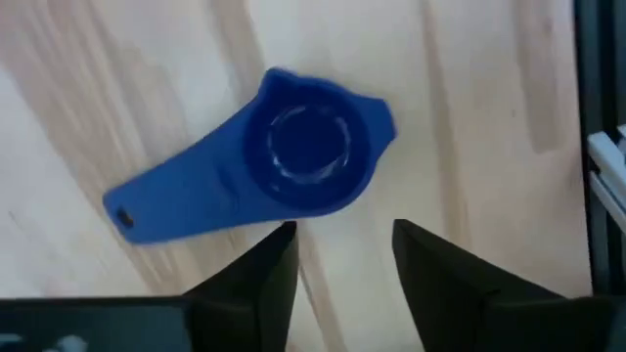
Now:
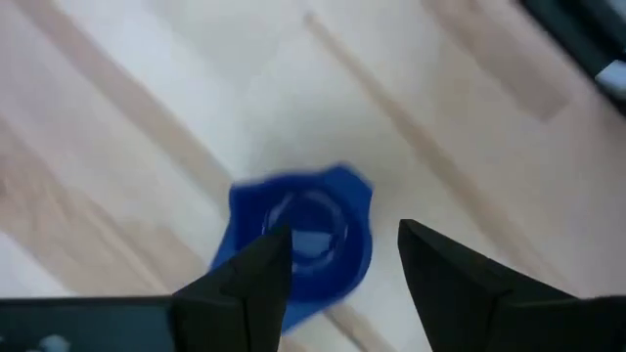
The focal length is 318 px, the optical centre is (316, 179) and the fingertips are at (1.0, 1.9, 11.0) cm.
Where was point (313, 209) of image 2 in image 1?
[328, 127]
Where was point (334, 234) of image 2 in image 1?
[338, 158]
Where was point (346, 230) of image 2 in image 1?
[347, 158]
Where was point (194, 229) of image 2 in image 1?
[198, 90]
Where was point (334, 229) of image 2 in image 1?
[341, 154]
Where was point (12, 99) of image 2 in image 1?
out of view
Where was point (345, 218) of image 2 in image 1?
[350, 148]
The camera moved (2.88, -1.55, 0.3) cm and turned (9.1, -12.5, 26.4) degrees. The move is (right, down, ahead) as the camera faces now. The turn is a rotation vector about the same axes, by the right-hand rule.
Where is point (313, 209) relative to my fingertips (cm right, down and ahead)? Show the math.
Same point in image 1: (328, 127)
Lens distortion: small
With the camera's turn undone = (328, 127) rotated by (-9.1, 12.5, -26.4) degrees = (383, 160)
Disparity in x = 383 - 313 = 70 px
Pixels from centre = 383 - 316 = 67 px
Depth = (focal length · move right - pixels from centre · move ahead) / disparity = (318 · 2.88 - 67 · 0.3) / 70 = (915.84 - 20.1) / 70 = 895.74 / 70 = 12.8 cm
Right of the camera = (x - centre x) · depth / focal length = (313 - 316) · 12.8 / 318 = -0.1 cm
Down from the camera = (y - centre y) · depth / focal length = (209 - 179) · 12.8 / 318 = 1.2 cm
From the fingertips = (right, down, depth) - fingertips = (-0.1, 1.2, 12.8) - (1.0, 1.9, 11.0) = (-1.1, -0.7, 1.8) cm
Would closing now pinch that exact spot? no
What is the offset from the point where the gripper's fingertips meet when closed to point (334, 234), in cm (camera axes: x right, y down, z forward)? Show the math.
Same point in image 1: (338, 158)
Lens distortion: small
With the camera's turn undone = (338, 158) rotated by (-9.1, 12.5, -26.4) degrees = (407, 183)
Disparity in x = 407 - 334 = 73 px
Pixels from centre = 407 - 316 = 91 px
Depth = (focal length · move right - pixels from centre · move ahead) / disparity = (318 · 2.88 - 91 · 0.3) / 73 = (915.84 - 27.3) / 73 = 888.54 / 73 = 12.2 cm
Right of the camera = (x - centre x) · depth / focal length = (334 - 316) · 12.2 / 318 = 0.7 cm
Down from the camera = (y - centre y) · depth / focal length = (234 - 179) · 12.2 / 318 = 2.1 cm
From the fingertips = (right, down, depth) - fingertips = (0.7, 2.1, 12.2) - (1.0, 1.9, 11.0) = (-0.3, 0.2, 1.2) cm
Would closing now pinch that exact spot? maybe
